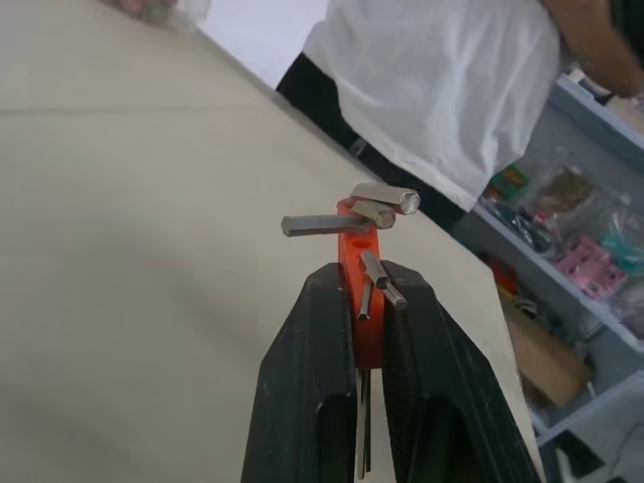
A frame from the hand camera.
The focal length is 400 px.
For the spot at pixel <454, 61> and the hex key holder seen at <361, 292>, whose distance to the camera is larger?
spot at pixel <454, 61>

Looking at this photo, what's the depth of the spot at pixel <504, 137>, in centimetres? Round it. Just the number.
60

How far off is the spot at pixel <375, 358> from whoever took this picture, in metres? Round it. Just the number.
0.08

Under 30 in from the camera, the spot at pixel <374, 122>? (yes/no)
yes

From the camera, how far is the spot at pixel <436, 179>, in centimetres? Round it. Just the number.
63

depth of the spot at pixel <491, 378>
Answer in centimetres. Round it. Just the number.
6

